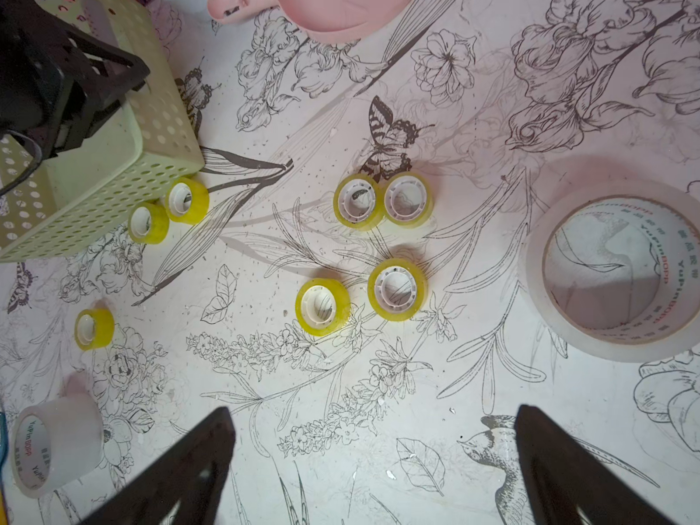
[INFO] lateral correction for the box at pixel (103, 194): left
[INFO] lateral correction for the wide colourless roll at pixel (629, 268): right
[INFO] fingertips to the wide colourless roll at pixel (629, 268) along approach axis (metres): 0.120
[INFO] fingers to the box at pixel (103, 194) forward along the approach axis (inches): 9.2
